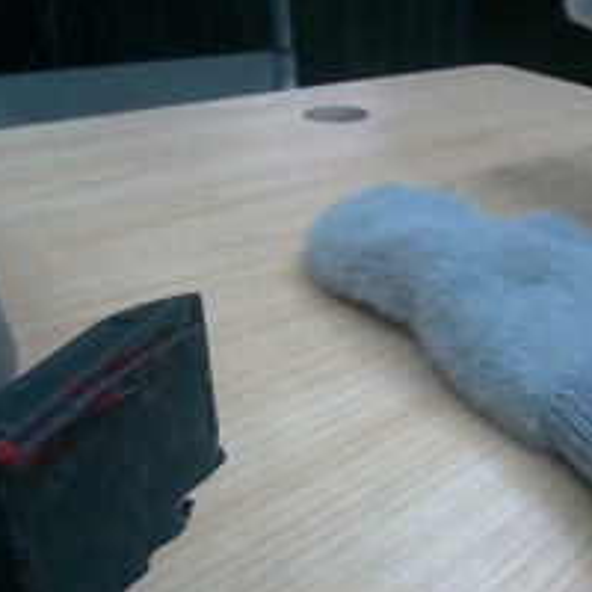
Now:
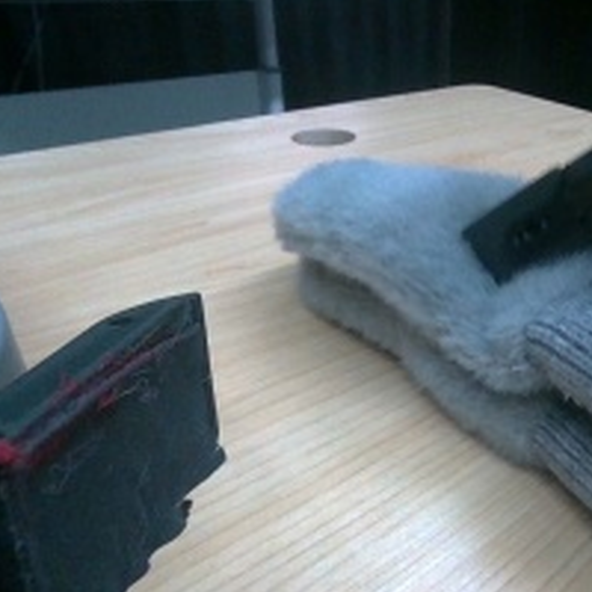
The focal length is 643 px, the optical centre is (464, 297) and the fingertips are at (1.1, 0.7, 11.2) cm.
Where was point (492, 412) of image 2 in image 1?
[503, 392]
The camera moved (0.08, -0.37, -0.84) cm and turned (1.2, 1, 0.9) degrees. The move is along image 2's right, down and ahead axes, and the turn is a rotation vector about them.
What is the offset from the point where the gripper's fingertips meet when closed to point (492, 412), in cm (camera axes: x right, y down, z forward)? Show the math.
In image 1: (503, 392)
Lens distortion: small
Corrected for the turn = (503, 392) rotated by (-1.2, -1, -0.9) degrees = (493, 405)
Disparity in y = 405 − 412 = -7 px, too small to triangulate
Estimated depth ≈ 20.2 cm
Right of the camera = (x − centre x) × depth / focal length = (492 − 464) × 20.2 / 643 = 0.9 cm
Down from the camera = (y − centre y) × depth / focal length = (412 − 297) × 20.2 / 643 = 3.6 cm
From the fingertips = (right, down, depth) − fingertips = (0.9, 3.6, 20.2) − (1.1, 0.7, 11.2) = (-0.2, 2.9, 9.0) cm
Would closing now pinch that exact spot? no
